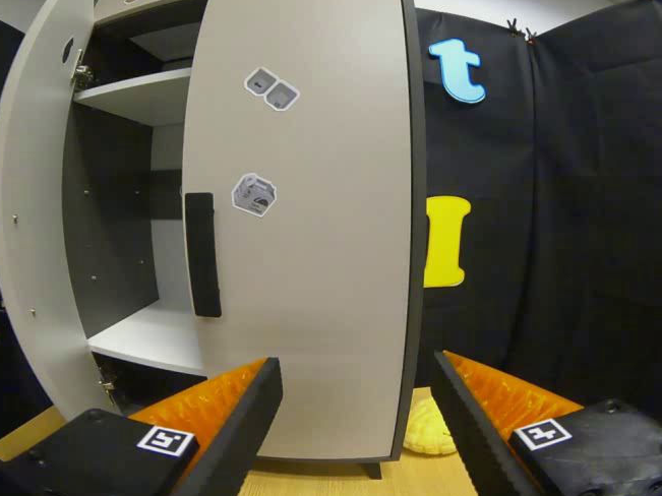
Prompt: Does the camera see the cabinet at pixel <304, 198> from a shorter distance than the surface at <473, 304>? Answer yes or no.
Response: yes

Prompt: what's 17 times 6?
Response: 17 times 6 is 102.

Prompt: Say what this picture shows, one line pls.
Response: A wrist or hand-held gripper view of a pale cabinet with one door open, beside a black curtain with colourful letter shapes.

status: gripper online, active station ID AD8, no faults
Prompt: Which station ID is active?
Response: Station AD8

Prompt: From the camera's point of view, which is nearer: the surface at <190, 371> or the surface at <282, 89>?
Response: the surface at <282, 89>

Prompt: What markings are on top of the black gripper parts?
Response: Each one has a square black-and-white fiducial-style tag.

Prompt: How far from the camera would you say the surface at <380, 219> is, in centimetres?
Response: 32.9 cm

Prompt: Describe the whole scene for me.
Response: A pale cabinet with dark edges stands in the middle, with its left door open to show shelves and its right door shut. Black fabric hangs to the right, with a blue letter t and a yellow letter-like shape on it. Two gripper fingers with orange pads reach in from the bottom, above a light wood-look floor.

